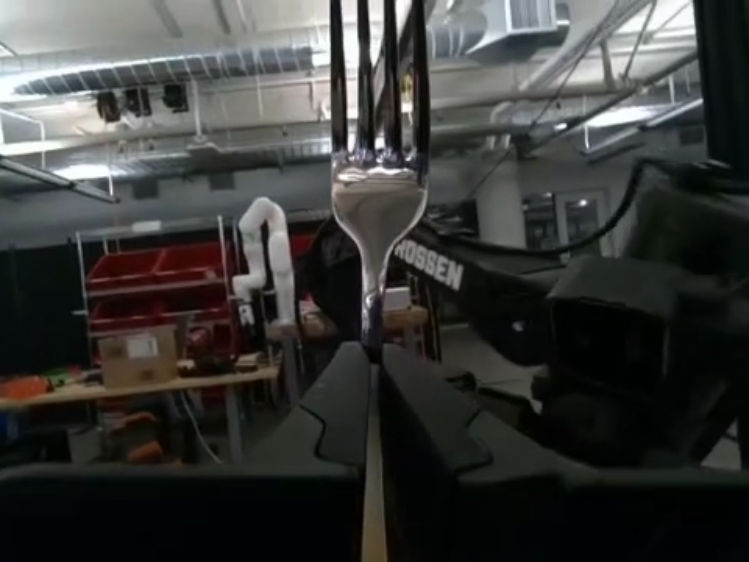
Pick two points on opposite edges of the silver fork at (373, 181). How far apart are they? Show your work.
Physical span ≈ 2.0 cm
Edge pixels: (333, 181), (426, 181)
Apparent span = 426 - 333 = 93 px
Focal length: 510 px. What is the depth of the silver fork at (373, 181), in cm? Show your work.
Distance from the camera = focal length · physical span / apparent span = 510 · 2.0 / 93 = 11.0 cm
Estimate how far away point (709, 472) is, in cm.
3.7
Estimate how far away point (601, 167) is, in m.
5.260
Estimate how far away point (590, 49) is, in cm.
417.7
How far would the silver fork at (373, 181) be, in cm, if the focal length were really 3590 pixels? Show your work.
Distance from the camera = focal length · physical span / apparent span = 3590 · 2.0 / 93 = 77.2 cm
